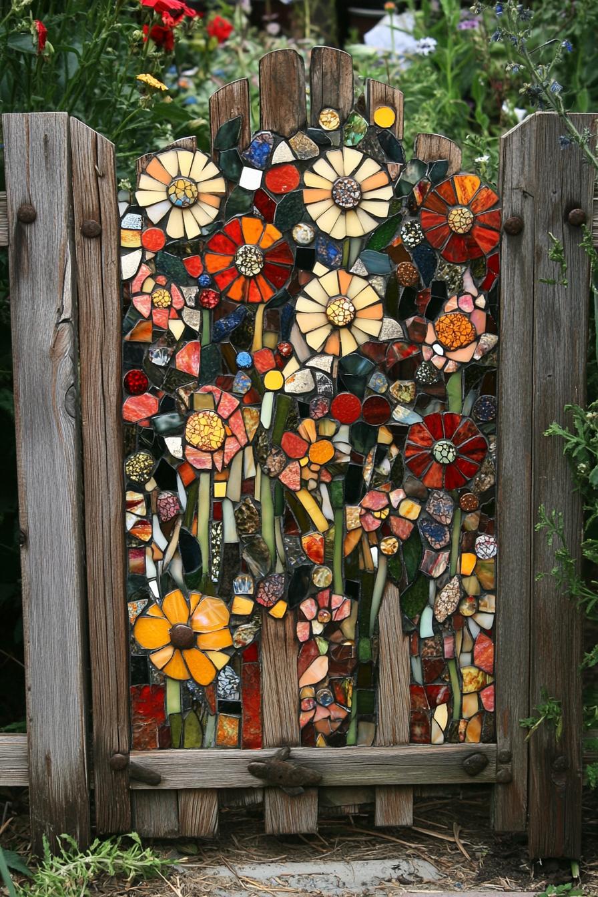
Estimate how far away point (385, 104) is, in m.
1.78
